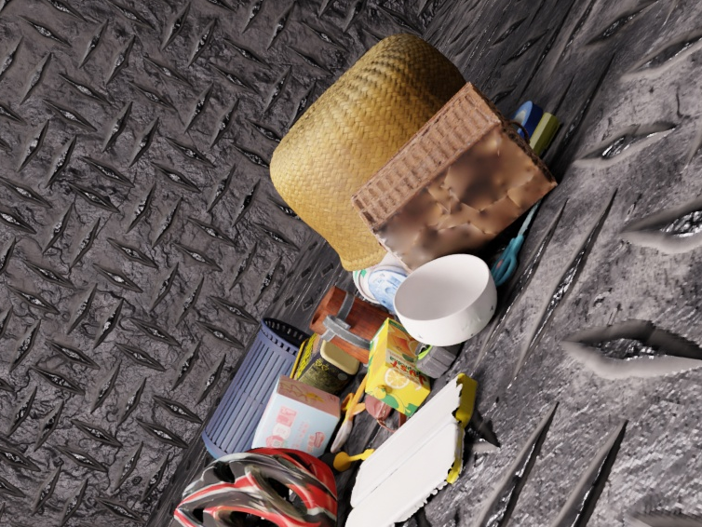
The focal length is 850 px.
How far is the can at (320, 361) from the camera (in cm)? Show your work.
Endpoints: (299, 350), (355, 375)
True size ≈ 9.6 cm
Size in pixels = √((355 − 299)² + (375 − 350)²) = 61 px
Distance from the camera = focal length × true size ÷ size in pixels = 850 × 9.6 ÷ 61 = 133.8 cm
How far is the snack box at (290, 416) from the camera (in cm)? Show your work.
Endpoints: (285, 376), (256, 448)
True size ≈ 10.8 cm
Size in pixels = √((285 − 256)² + (448 − 376)²) = 78 px
Distance from the camera = focal length × true size ÷ size in pixels = 850 × 10.8 ÷ 78 = 117.7 cm
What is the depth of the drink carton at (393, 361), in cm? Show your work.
Endpoints: (403, 328), (366, 394)
True size ≈ 8.5 cm
Size in pixels = √((403 − 366)² + (394 − 328)²) = 76 px
Distance from the camera = focal length × true size ÷ size in pixels = 850 × 8.5 ÷ 76 = 95.1 cm
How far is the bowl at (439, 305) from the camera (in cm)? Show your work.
Endpoints: (394, 300), (497, 299)
True size ≈ 10.5 cm
Size in pixels = √((497 − 394)² + (300 − 299)²) = 103 px
Distance from the camera = focal length × true size ÷ size in pixels = 850 × 10.5 ÷ 103 = 86.7 cm
